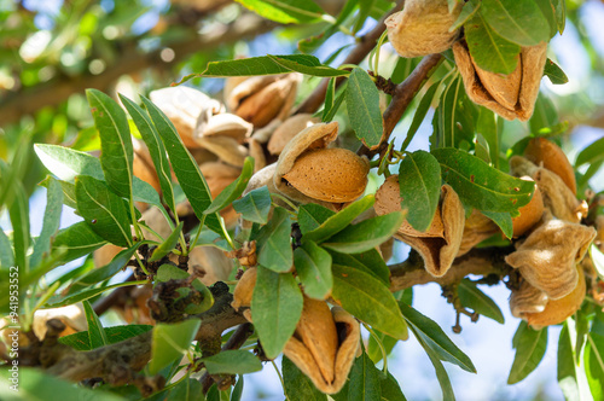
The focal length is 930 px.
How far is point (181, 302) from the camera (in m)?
0.319
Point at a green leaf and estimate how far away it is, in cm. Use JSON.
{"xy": [184, 166], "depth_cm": 34.9}
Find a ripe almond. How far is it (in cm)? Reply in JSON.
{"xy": [330, 174], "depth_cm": 34.0}
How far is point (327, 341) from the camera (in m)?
0.310
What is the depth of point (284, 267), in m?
0.305
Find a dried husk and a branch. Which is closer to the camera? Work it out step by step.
Dried husk: pixel (437, 231), depth ≈ 33.6 cm
Branch: pixel (454, 273), depth ≈ 41.1 cm
Compare the depths: 33.6 < 41.1
Answer: dried husk
